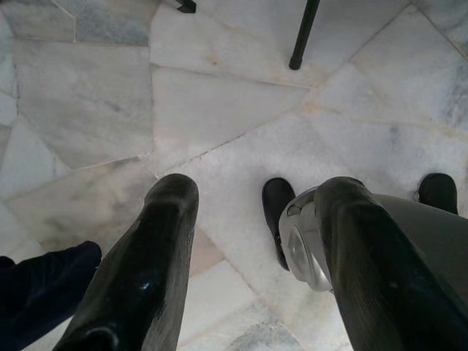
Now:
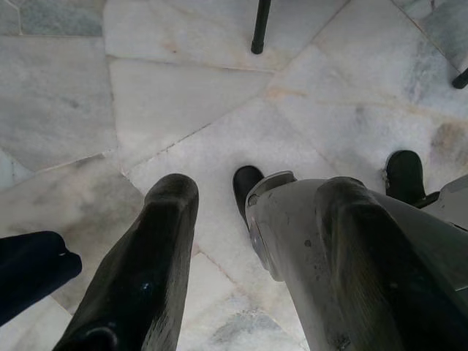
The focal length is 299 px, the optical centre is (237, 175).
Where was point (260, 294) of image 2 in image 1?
[281, 307]
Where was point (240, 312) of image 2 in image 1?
[260, 324]
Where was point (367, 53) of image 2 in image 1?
[405, 74]
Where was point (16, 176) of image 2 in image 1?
[56, 172]
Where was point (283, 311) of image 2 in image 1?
[303, 327]
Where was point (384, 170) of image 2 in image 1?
[416, 192]
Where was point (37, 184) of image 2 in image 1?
[75, 181]
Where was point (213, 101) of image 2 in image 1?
[248, 112]
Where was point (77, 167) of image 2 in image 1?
[114, 167]
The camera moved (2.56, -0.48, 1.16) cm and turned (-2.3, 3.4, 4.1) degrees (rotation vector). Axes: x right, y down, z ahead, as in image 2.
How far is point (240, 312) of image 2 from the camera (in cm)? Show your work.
Same point in image 1: (260, 324)
Lens distortion: small
Corrected for the turn = (260, 324) rotated by (2.3, -3.4, -4.1) degrees = (252, 307)
Disparity in x = 252 − 240 = 12 px
Pixels from centre = 252 − 237 = 15 px
Depth = (focal length × move right − pixels from centre × move ahead) / disparity = (299 × 2.56 − 15 × 1.16) / 12 = (765.44 − 17.4) / 12 = 748.04 / 12 = 62.3 cm
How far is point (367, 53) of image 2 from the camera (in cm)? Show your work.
Same point in image 1: (405, 74)
Lens distortion: small
Corrected for the turn = (405, 74) rotated by (2.3, -3.4, -4.1) degrees = (377, 53)
Disparity in x = 377 − 367 = 10 px
Pixels from centre = 377 − 237 = 140 px
Depth = (focal length × move right − pixels from centre × move ahead) / disparity = (299 × 2.56 − 140 × 1.16) / 10 = (765.44 − 162.4) / 10 = 603.04 / 10 = 60.3 cm
